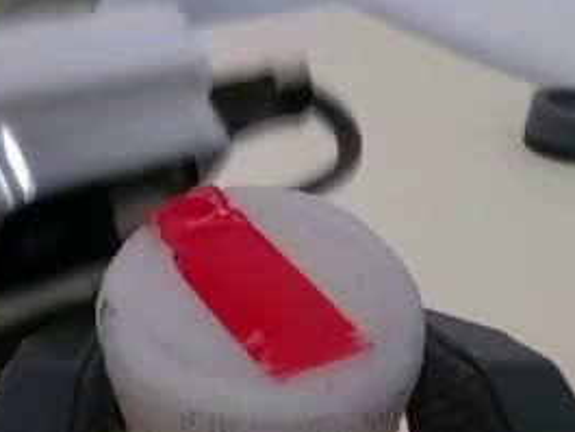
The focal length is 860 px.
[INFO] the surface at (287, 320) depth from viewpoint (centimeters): 8.5
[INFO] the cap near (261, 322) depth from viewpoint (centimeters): 8.4
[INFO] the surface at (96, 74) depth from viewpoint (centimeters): 12.7
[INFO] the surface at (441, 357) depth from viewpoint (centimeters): 8.7
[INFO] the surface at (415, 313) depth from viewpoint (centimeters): 8.8
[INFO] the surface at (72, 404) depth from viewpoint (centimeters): 7.2
